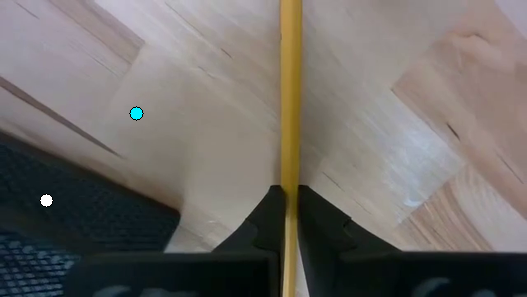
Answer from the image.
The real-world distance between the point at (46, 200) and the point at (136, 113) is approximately 4.1 cm.
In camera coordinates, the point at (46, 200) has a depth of 8.7 cm.
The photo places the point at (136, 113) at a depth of 10.1 cm.
